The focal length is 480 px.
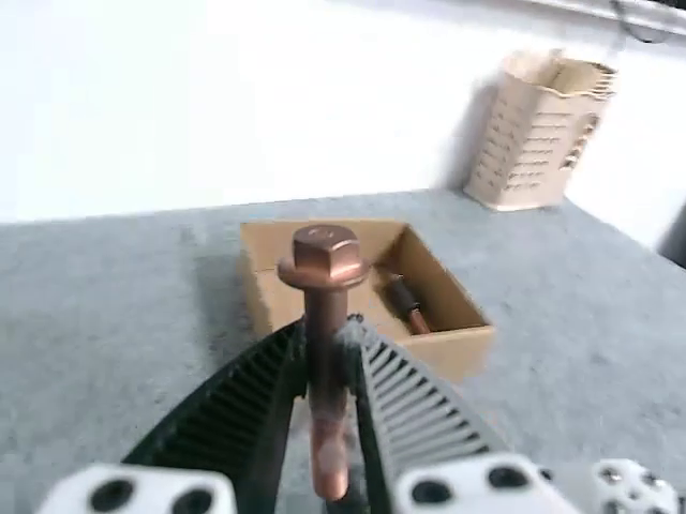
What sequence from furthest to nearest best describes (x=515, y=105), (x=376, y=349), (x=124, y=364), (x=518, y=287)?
(x=515, y=105) → (x=518, y=287) → (x=124, y=364) → (x=376, y=349)

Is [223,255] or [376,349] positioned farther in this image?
[223,255]

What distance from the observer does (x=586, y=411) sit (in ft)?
1.19

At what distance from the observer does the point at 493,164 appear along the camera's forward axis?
0.65m

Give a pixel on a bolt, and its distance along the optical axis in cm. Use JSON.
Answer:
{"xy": [324, 262], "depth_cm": 9.9}

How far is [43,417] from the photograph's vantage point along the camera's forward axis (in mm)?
285

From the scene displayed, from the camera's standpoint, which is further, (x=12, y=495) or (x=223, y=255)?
(x=223, y=255)

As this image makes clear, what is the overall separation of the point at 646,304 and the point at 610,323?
3.04 inches

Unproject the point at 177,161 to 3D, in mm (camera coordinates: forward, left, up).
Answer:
(476, 162, 95)

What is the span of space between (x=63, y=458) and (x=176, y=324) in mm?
121

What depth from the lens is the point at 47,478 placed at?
10.01 inches

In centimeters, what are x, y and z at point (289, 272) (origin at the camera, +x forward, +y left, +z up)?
(10.2, 1.1, -0.3)

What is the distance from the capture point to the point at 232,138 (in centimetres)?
49.2

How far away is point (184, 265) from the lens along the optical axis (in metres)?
0.43

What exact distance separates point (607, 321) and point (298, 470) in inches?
13.66

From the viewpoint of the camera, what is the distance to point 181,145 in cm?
47.0

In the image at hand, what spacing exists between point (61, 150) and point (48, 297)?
0.14 metres

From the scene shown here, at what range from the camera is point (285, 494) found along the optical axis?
26.8 centimetres
